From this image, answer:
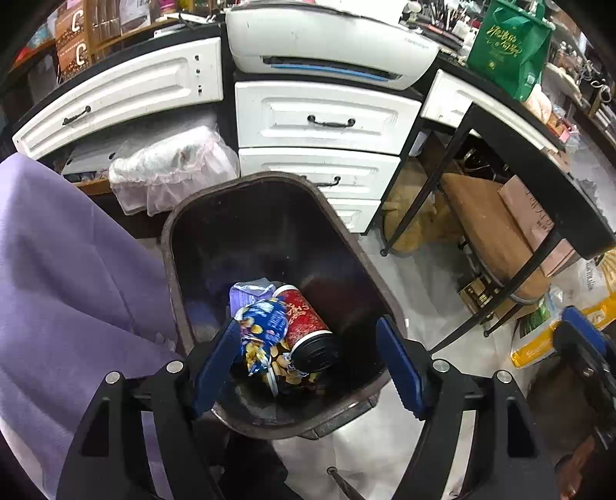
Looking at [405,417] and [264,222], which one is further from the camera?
[405,417]

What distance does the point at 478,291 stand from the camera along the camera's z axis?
78.2cm

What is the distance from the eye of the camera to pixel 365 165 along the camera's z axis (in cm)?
59.4

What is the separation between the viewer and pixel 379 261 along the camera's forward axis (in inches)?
35.38

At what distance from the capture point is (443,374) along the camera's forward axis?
6.5cm

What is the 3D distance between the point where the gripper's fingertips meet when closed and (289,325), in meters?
0.286

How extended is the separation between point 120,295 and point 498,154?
68.9 cm

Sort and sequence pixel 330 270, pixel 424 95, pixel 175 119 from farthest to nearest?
pixel 175 119
pixel 424 95
pixel 330 270

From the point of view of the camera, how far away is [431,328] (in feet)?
2.565

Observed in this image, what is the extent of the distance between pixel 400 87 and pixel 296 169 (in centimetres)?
33.8

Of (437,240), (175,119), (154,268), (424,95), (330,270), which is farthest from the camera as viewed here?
(437,240)

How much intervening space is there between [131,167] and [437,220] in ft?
3.367

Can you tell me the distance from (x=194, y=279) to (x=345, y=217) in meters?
0.583

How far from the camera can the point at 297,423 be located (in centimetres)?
16.3

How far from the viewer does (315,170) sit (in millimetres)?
594

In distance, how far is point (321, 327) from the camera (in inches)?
15.01

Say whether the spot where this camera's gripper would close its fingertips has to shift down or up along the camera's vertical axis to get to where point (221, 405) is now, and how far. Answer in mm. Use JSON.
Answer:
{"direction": "down", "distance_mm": 90}

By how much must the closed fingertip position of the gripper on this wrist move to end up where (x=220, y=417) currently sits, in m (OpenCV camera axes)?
(-0.073, 0.098, 0.022)

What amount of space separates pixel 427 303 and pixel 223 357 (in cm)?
90.8

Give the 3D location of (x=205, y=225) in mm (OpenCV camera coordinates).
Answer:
(-147, -47, 313)

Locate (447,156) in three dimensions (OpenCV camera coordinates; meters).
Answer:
(0.348, -0.255, 0.477)

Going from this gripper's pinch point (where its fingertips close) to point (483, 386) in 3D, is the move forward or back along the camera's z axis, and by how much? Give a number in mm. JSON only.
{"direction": "back", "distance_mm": 73}

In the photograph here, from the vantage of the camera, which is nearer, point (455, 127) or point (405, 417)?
point (455, 127)

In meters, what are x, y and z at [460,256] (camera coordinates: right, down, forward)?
(0.738, -0.009, 0.976)

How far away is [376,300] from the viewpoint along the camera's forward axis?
24.4cm

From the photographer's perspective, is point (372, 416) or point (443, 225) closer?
point (372, 416)

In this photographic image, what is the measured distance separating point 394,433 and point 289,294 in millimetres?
617
